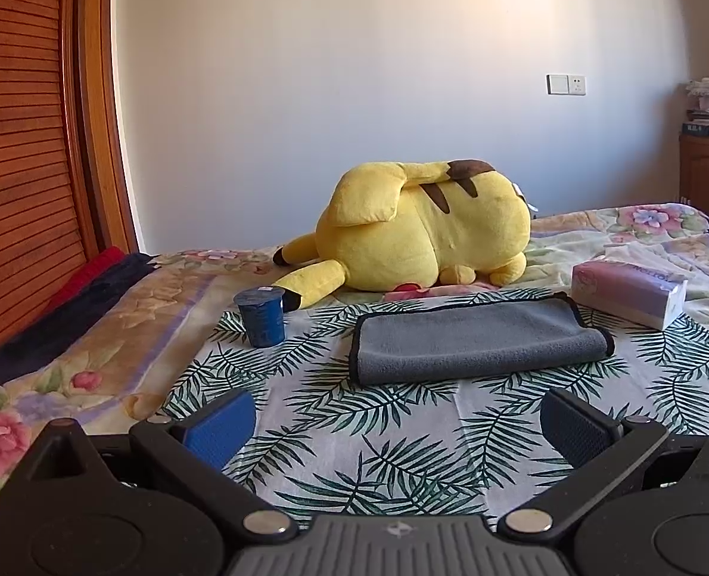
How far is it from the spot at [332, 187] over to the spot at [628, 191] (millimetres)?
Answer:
1287
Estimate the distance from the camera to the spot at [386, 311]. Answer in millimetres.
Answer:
639
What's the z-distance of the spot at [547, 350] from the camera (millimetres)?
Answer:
440
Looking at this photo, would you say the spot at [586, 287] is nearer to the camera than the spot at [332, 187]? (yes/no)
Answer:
yes
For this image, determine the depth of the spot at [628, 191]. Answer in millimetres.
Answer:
1643
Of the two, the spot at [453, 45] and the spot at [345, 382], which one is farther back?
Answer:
spot at [453, 45]
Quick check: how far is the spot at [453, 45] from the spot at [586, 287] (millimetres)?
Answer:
1362
